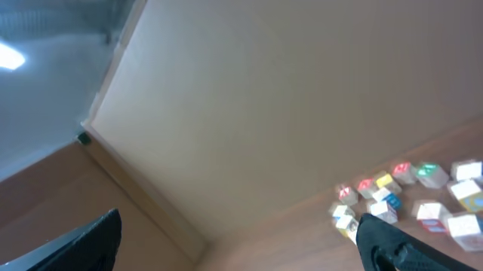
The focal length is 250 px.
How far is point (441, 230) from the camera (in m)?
0.352
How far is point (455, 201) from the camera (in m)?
0.374
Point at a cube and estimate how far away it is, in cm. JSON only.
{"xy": [432, 175], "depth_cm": 42.2}
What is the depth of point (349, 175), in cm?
66.3
